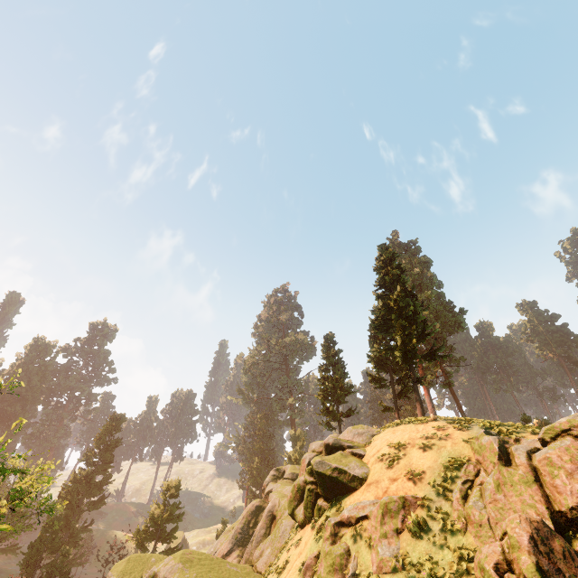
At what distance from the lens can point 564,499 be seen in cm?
834

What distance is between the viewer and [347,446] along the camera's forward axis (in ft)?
55.1

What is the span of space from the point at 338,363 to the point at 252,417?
42385 mm

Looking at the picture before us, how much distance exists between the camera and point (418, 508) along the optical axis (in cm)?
1090

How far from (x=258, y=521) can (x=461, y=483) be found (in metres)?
25.2

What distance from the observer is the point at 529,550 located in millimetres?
7031

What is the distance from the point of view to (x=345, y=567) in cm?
1066

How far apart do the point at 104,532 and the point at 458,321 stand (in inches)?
3414

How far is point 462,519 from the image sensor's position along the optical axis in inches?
381

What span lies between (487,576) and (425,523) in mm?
2994

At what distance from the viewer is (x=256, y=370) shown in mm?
78875

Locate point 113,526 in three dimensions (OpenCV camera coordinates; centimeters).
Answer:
(-4388, 5944, 7219)

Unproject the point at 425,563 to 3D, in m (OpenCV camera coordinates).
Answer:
(4.32, 8.65, 9.12)

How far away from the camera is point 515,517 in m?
7.84

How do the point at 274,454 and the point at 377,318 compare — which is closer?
the point at 377,318

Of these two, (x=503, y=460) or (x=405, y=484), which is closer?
(x=503, y=460)

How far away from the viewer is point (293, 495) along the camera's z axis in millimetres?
17938

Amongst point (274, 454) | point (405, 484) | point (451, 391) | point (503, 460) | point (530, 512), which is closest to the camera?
point (530, 512)

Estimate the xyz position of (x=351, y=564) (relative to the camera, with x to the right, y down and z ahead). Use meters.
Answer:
(2.30, 10.08, 10.59)

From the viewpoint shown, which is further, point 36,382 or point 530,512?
point 36,382

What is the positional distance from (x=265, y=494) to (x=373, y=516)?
87.5 feet

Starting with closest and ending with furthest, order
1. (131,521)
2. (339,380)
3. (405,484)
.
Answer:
(405,484), (339,380), (131,521)

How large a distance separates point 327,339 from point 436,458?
28.6 metres
